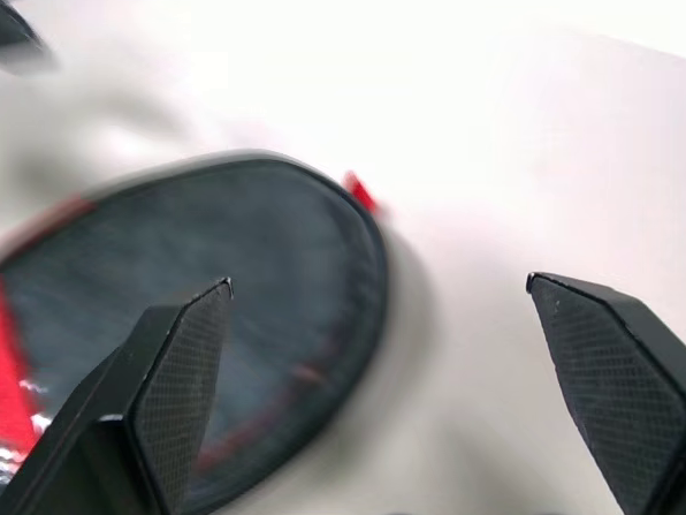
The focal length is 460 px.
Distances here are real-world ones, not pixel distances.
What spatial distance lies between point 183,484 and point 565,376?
7.3cm

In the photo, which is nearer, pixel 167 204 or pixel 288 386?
pixel 288 386

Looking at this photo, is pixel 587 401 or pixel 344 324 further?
pixel 344 324

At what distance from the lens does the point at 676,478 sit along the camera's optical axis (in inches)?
2.45

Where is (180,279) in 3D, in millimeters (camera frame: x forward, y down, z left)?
(208, 10, 75)

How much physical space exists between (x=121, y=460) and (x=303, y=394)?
12.3cm

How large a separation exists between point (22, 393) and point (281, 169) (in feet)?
0.525

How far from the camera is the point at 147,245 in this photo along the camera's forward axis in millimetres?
233

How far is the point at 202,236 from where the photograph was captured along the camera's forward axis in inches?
9.19

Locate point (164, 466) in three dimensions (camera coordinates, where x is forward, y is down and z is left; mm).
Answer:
(67, 31, 27)

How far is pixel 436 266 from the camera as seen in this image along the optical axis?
0.779 feet

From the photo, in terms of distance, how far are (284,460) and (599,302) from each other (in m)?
0.126

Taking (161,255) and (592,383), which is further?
(161,255)

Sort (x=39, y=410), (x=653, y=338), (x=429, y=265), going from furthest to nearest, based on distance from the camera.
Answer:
(x=429, y=265), (x=39, y=410), (x=653, y=338)

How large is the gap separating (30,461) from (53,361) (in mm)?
169

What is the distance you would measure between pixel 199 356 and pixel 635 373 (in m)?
0.071

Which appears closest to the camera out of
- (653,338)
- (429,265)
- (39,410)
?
(653,338)

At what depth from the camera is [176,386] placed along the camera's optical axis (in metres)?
0.071

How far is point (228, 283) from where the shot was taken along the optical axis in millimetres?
107

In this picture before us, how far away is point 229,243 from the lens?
23.0 centimetres

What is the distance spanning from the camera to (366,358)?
195 mm

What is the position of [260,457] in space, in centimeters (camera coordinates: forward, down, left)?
(16.4, 7.2, 3.0)

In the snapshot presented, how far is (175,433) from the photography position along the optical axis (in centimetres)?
7.1
